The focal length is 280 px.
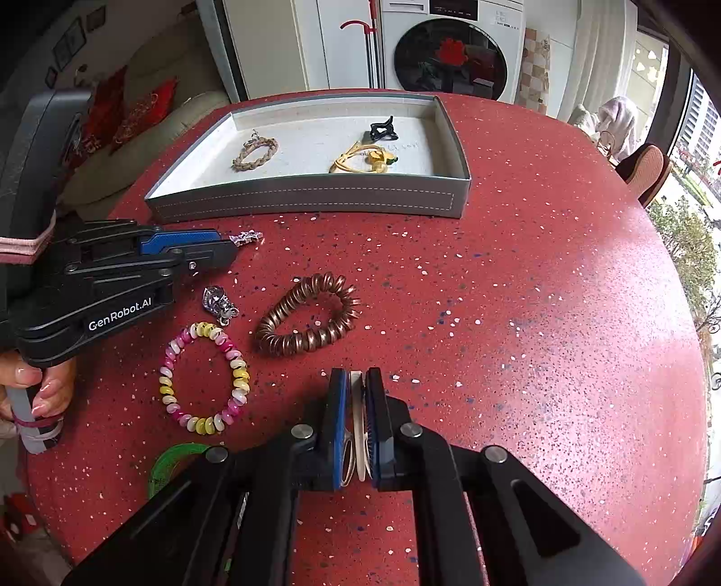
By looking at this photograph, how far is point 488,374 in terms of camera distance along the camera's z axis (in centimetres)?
13.5

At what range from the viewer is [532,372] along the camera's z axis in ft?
0.432

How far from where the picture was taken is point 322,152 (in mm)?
252

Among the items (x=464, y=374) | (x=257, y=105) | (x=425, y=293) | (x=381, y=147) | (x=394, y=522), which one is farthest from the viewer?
(x=257, y=105)

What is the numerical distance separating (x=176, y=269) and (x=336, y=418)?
11.6 centimetres

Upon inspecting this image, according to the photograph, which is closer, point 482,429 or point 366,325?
point 482,429

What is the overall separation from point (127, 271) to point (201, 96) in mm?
1196

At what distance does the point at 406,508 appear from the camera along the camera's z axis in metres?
0.106

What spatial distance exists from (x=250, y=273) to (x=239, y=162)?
6.58 inches

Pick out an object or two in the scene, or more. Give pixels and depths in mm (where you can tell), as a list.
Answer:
- silver charm [219, 303]: 166 mm
- copper coil hair tie [309, 321]
- tray [307, 199]: 195 mm
- gold hair clip [357, 424]: 114 mm

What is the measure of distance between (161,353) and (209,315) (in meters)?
0.047

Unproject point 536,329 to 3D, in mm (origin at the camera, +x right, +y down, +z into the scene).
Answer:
(114, 13, 144)

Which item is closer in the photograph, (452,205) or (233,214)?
(452,205)

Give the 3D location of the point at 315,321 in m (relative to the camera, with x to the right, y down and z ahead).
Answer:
(-0.022, 0.008, 0.161)

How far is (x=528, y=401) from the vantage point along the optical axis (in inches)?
4.89

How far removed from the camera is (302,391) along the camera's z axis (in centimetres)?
14.0

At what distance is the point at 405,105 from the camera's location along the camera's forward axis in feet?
0.922

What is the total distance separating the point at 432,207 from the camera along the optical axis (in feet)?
0.611
